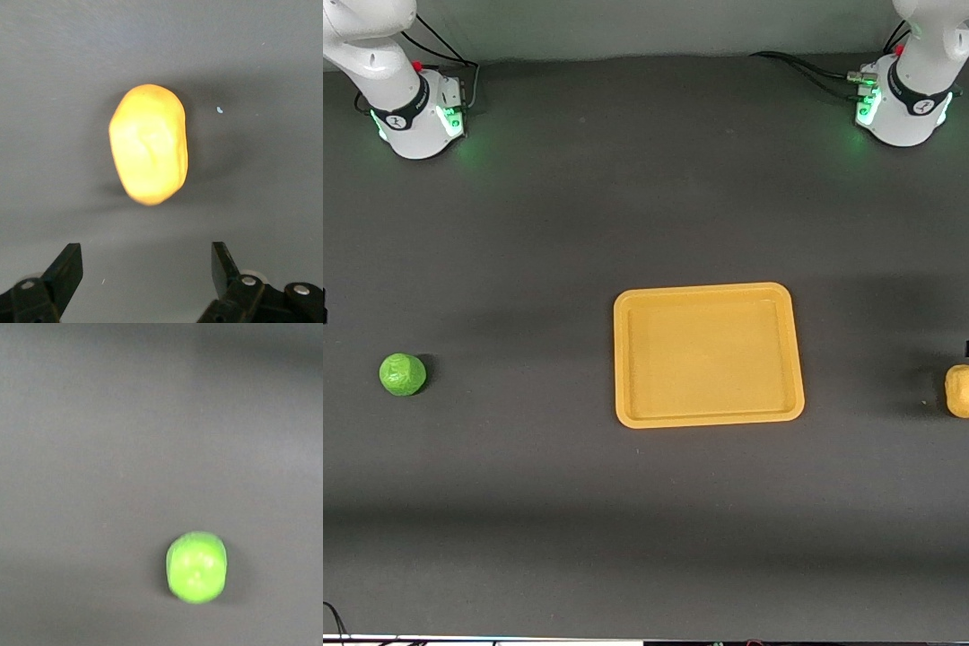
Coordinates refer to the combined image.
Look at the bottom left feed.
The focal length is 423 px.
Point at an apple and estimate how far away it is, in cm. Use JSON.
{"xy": [196, 568], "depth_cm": 43.4}
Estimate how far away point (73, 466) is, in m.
0.489
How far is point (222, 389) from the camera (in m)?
0.474
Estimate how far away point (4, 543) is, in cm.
50.3
